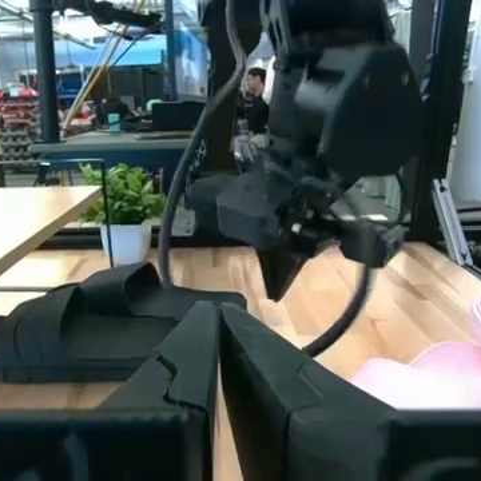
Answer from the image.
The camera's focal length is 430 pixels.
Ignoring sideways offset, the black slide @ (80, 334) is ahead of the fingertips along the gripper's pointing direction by 32 cm.
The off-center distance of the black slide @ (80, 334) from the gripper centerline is 12 cm left.
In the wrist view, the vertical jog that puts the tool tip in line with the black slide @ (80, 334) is 20 cm down.
